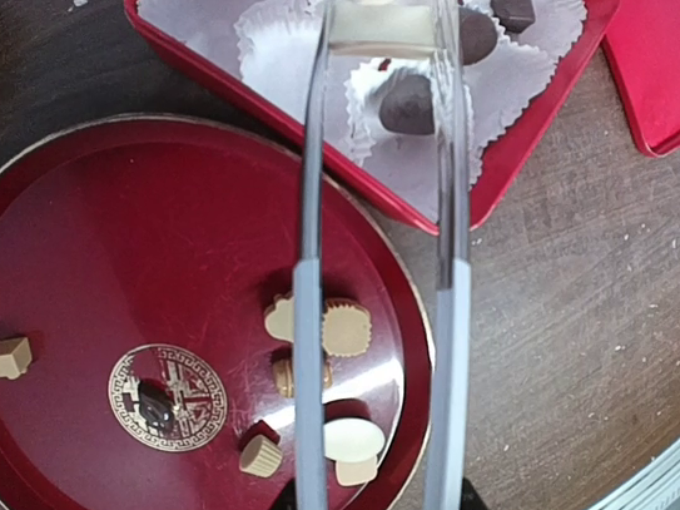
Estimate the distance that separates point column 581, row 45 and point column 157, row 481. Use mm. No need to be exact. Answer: Around 359 mm
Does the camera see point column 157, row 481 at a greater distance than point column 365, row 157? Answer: Yes
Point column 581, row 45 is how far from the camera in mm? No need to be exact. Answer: Around 183 mm
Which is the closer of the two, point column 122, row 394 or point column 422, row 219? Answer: Point column 422, row 219
